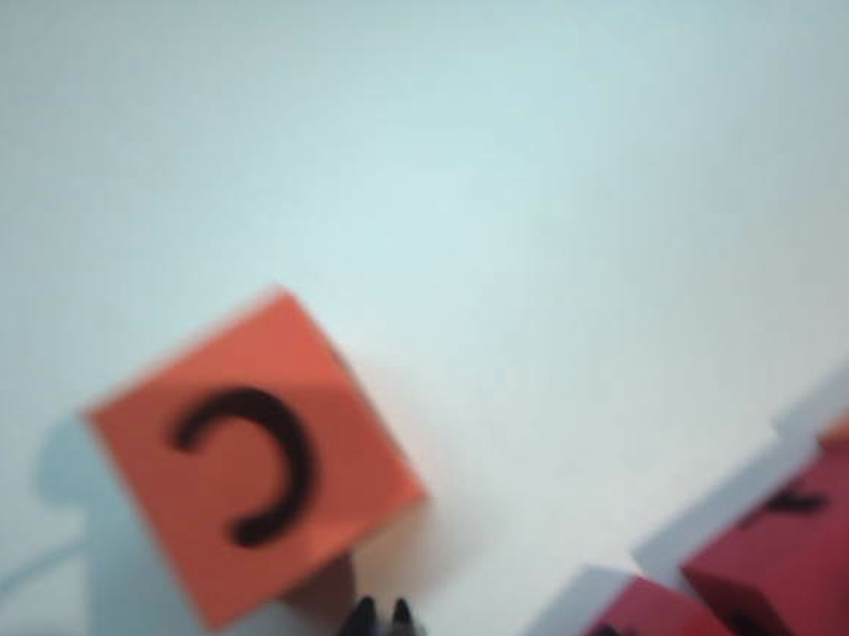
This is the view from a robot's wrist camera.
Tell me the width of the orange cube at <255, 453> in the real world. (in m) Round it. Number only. 0.05
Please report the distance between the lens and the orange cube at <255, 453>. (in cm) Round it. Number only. 13
